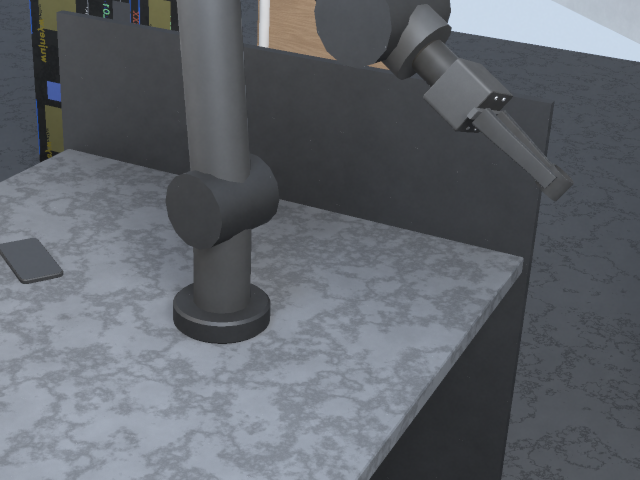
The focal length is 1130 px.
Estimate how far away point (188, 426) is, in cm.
142.2
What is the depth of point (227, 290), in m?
1.601
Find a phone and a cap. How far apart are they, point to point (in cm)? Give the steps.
Phone: pixel (30, 261), depth ~ 179.1 cm
Cap: pixel (557, 183), depth ~ 121.7 cm
Offset across the image ~ 72.1 cm
Depth offset = 179.1 - 121.7 = 57.4 cm
Straight-line distance = sqrt(offset across the image**2 + depth offset**2) = sqrt(72.1**2 + 57.4**2) = 92.2 cm
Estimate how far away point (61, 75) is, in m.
2.197
